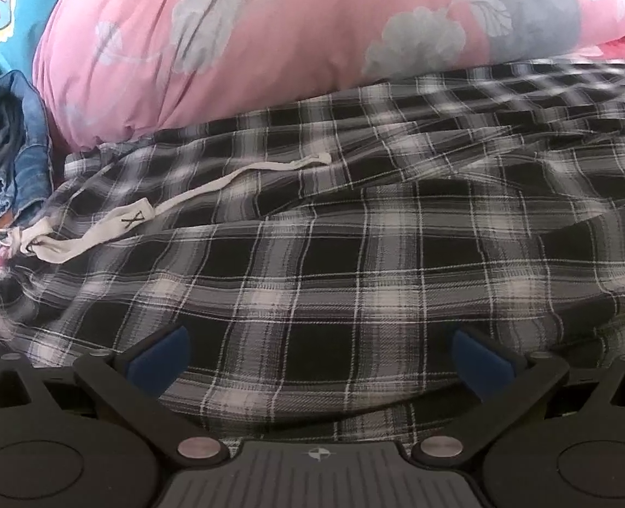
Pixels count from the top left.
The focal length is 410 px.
Seen from the camera, the spot at pixel (76,472) lies at a depth of 0.05 meters.
Of the beige drawstring @ (202,188) and the spot at pixel (372,380), the one with the larger depth is the beige drawstring @ (202,188).
The actual distance between the beige drawstring @ (202,188) and the spot at pixel (343,181) is close to 0.11 meters.
The range from the camera to the spot at pixel (8,463) is 0.05 meters.
As the crow flies, the spot at pixel (600,305) to the spot at pixel (76,472) is 0.20 meters.
The distance from the camera to the spot at pixel (600,305) is 0.15 meters.
